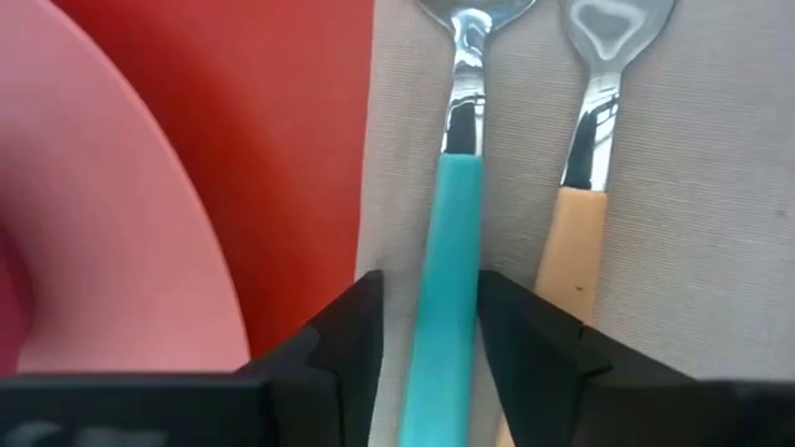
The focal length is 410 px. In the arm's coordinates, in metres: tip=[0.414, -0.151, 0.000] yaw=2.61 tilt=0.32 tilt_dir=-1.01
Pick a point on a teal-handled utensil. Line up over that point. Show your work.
Teal-handled utensil: pixel (452, 224)
Going straight down, the gripper lands at: (436, 289)
Gap right in the image ≈ 0.005 m
Gap up in the image ≈ 0.021 m
Image right, in the arm's axes = (cos(yaw), sin(yaw)) = (cos(2.61), sin(2.61)) = (-0.862, 0.507)
Image up, in the arm's axes = (-sin(yaw), cos(yaw)) = (-0.507, -0.862)
Move = gap right × image right + gap up × image up = 0.005 × (-0.862, 0.507) + 0.021 × (-0.507, -0.862) = (-0.015, -0.016) m
Goal = tip + move = (0.414, -0.151) + (-0.015, -0.016) = (0.399, -0.167) m
Length of the move = √((-0.015)² + (-0.016)²) = 0.022 m
Lined up before the move (within 0.02 m)? 0.022 ≥ 0.02, so no
